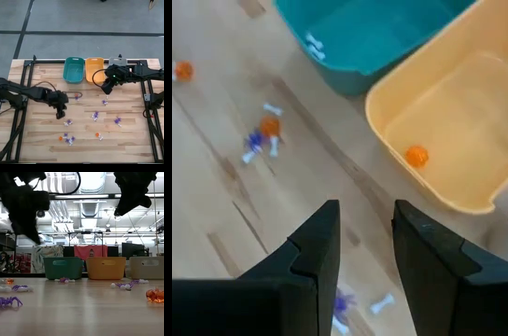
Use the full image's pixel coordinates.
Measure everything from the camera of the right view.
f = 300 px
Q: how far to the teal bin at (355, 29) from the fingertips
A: 33.4 cm
